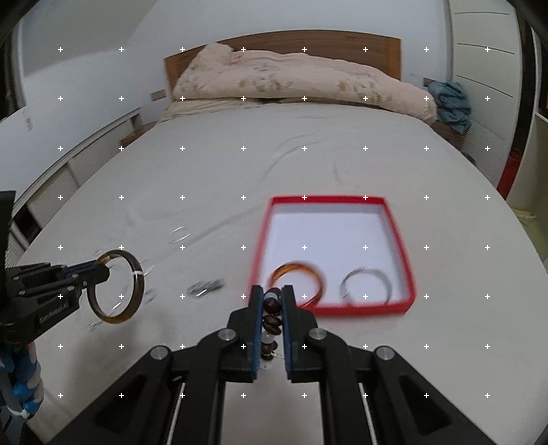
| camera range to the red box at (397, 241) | 28.8 centimeters |
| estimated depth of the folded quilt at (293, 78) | 102.7 centimeters |
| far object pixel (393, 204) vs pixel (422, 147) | pixel (422, 147) |
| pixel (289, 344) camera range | 7.6 centimeters |
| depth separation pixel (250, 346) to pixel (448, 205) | 31.3 centimeters |
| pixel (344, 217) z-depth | 37.8 centimeters |
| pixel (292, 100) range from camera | 113.2 centimeters |
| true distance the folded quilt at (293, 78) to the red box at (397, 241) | 110.8 centimeters |
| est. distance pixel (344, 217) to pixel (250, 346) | 33.6 centimeters |
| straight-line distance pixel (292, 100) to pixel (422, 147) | 78.0 centimeters |
